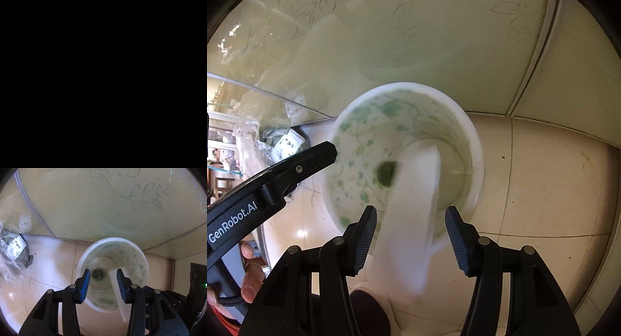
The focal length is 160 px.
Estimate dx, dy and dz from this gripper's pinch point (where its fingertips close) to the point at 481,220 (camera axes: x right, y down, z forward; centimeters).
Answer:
(9.8, 3.1, 6.8)

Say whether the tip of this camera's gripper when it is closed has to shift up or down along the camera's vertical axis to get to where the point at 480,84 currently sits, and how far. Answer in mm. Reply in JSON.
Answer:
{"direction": "up", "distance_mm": 107}

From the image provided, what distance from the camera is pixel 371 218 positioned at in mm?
101

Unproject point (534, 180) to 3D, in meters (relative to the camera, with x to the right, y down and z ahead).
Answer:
(0.176, 0.013, 0.174)

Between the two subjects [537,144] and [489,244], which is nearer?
[489,244]

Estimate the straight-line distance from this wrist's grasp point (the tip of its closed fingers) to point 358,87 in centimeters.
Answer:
13.3

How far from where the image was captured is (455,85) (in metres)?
0.118

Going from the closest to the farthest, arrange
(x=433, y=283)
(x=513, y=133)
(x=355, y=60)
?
(x=355, y=60) < (x=513, y=133) < (x=433, y=283)

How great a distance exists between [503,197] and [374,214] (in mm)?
172

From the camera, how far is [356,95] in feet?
0.520

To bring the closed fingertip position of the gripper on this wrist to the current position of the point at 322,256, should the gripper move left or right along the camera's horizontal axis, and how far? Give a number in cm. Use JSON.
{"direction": "left", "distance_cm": 4.1}

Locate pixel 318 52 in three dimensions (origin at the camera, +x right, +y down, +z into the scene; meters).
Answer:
(-0.067, -0.088, 0.078)

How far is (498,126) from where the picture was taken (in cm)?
18.7

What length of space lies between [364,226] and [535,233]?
232 mm

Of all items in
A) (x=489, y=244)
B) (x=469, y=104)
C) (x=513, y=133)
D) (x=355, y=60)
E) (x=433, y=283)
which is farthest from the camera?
(x=433, y=283)

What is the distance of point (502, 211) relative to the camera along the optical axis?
7.39 inches

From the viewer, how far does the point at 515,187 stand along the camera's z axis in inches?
7.21

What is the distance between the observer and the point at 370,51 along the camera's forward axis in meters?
0.084

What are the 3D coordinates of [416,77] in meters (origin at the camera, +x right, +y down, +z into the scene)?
(0.006, -0.077, 0.115)

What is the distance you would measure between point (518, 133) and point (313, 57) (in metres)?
0.245

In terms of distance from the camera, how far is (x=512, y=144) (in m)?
0.182

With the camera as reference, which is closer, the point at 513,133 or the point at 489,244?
the point at 489,244

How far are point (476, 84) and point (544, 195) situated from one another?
0.604 feet

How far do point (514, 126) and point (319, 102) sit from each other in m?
0.267

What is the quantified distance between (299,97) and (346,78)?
0.091 meters

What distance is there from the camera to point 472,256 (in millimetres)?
65

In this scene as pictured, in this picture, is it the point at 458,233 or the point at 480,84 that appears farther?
the point at 480,84
